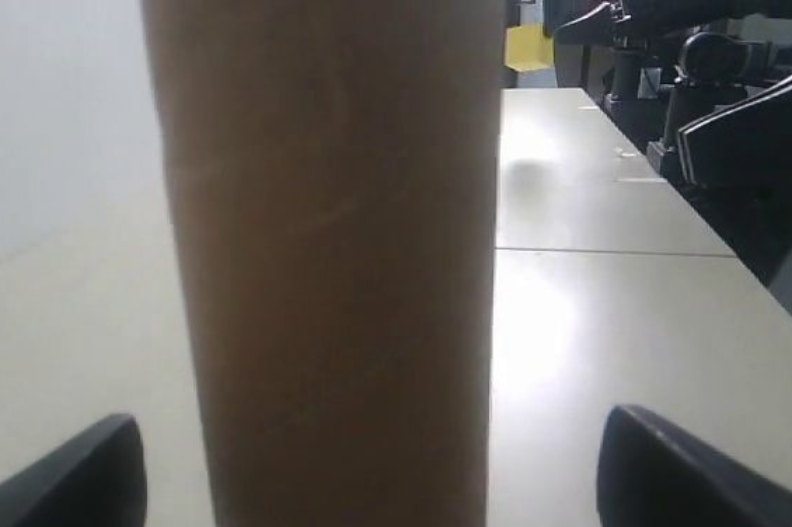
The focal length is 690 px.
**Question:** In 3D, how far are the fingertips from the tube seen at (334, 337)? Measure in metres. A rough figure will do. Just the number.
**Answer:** 0.05

